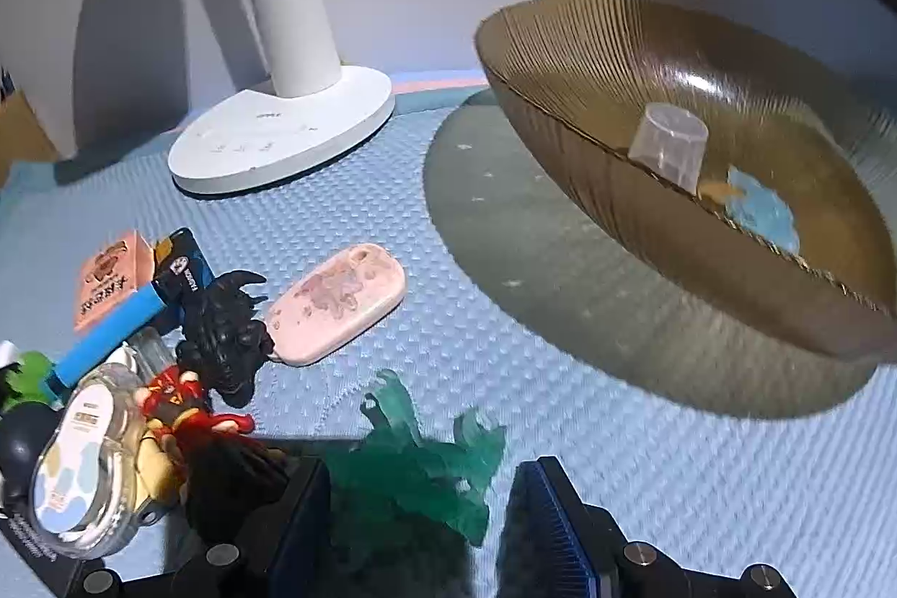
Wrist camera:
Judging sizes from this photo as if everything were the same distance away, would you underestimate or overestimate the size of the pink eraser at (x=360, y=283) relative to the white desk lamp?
overestimate

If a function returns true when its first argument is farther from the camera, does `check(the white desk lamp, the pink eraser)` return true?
yes

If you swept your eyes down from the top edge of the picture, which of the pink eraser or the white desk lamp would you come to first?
the white desk lamp

